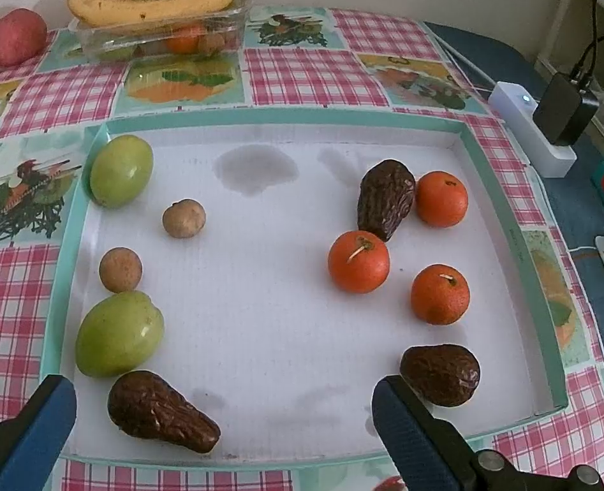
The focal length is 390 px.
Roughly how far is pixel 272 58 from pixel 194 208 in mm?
227

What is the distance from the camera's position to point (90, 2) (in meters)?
0.289

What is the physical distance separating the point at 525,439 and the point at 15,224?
0.383m

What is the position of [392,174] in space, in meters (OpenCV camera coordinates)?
(0.060, -0.046, 0.248)

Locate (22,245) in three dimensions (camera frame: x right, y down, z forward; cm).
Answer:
(-19.4, -0.3, 22.3)

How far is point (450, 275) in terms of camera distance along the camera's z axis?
21.6 cm

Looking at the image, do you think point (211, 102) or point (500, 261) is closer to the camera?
point (500, 261)

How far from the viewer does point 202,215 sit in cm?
23.3

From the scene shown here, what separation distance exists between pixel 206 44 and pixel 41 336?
31.2 centimetres

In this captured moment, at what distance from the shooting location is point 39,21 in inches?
13.69

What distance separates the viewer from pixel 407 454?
0.085 m

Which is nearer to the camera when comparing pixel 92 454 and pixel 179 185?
pixel 92 454

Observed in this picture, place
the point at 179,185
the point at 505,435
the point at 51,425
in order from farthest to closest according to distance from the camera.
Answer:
the point at 179,185 > the point at 505,435 > the point at 51,425

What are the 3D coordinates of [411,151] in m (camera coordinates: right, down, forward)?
(0.092, -0.077, 0.310)

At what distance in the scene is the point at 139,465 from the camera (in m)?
0.143

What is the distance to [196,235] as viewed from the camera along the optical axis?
24.1cm

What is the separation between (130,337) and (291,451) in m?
0.100

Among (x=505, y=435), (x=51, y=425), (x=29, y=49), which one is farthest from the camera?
(x=29, y=49)

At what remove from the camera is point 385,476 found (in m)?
0.179

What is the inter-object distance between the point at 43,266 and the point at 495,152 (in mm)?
384

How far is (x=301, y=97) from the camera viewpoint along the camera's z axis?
1.074ft

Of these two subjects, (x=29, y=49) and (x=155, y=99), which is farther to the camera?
(x=29, y=49)

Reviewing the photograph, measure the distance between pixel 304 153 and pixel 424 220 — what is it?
10.2cm
